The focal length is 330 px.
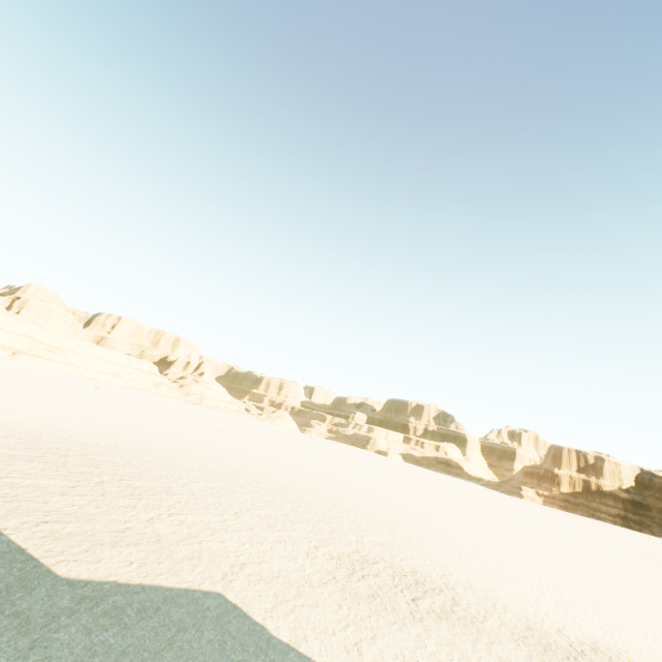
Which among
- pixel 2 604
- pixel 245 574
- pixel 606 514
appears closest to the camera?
pixel 2 604

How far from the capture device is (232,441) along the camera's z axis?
36469mm

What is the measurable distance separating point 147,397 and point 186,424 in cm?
3399

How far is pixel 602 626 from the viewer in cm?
1222

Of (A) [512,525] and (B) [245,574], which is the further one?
(A) [512,525]

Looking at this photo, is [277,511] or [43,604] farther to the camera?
[277,511]

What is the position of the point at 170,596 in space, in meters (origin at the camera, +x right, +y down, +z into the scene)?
(-3.39, 5.60, 6.98)

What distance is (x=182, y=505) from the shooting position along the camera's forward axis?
12531mm

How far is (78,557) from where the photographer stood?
7.46 metres

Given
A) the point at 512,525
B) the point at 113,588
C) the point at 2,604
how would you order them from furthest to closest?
the point at 512,525
the point at 113,588
the point at 2,604

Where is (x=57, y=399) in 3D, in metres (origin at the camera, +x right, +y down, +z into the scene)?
(-25.35, 6.37, 30.67)

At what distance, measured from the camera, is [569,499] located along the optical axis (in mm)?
75875

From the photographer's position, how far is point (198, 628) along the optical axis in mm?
6273

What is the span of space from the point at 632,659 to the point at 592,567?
16.3m

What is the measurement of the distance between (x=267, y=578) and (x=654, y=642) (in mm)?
14582

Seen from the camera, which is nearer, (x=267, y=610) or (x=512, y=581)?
(x=267, y=610)

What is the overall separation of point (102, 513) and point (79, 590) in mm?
4111

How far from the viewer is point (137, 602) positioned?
651cm

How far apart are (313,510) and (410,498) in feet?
57.8

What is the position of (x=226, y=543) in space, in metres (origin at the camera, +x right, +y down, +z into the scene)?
(-3.26, 6.60, 10.28)

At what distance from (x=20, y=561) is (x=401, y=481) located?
143ft

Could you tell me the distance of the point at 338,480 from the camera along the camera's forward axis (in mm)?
29656

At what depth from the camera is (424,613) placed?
934 centimetres
